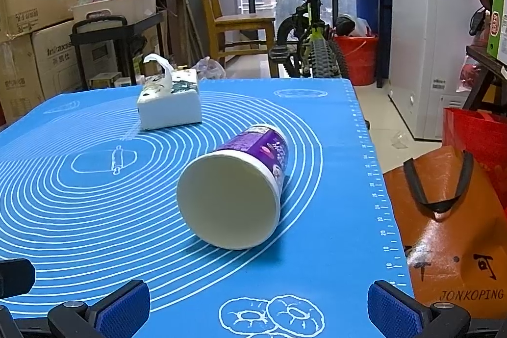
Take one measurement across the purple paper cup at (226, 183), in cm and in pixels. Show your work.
Physical size ≈ 7.6 cm
Edges: (180, 177), (281, 191)
Size in the image = √((281 - 180)² + (191 - 177)²) = 102 px
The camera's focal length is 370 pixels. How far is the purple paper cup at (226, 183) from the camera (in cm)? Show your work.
Depth = focal length × physical size / size in the image = 370 × 7.6 / 102 = 27.6 cm
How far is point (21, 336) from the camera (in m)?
0.065
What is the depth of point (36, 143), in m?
0.520
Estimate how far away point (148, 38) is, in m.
1.410
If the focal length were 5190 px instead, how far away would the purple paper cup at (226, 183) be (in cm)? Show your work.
Depth = focal length × physical size / size in the image = 5190 × 7.6 / 102 = 386.7 cm
